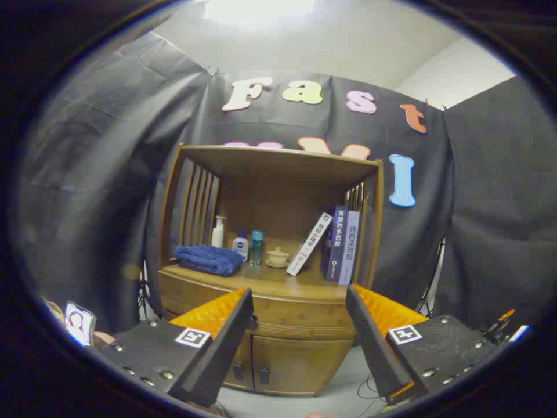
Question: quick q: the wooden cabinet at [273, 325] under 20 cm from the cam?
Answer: no

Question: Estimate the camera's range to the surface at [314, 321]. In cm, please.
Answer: 36.4 cm

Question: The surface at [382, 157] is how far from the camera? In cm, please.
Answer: 80.9 cm

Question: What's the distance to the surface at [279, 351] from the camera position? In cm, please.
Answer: 36.0 cm

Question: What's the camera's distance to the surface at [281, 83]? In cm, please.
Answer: 94.1 cm

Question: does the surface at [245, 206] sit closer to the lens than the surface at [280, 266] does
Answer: no

